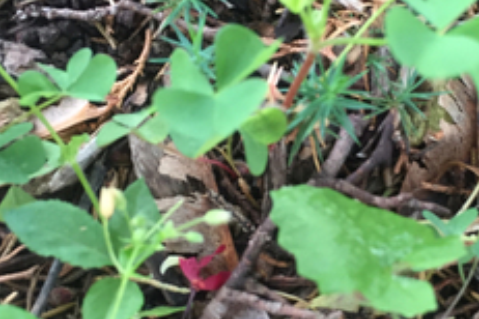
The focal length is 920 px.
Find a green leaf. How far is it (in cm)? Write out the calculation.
Location: (359, 247)
Opposite edges: (272, 210), (432, 291)
Size in pixels = sqrt((432 - 272)^2 + (291 - 210)^2) = 179 px
Actual size: about 3.6 cm
Distance from the camera = focal length * actual size / size in pixels = 920 * 3.6 / 179 = 18.5 cm
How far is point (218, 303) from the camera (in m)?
0.227
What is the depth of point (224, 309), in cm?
22.8
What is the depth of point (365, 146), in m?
0.248
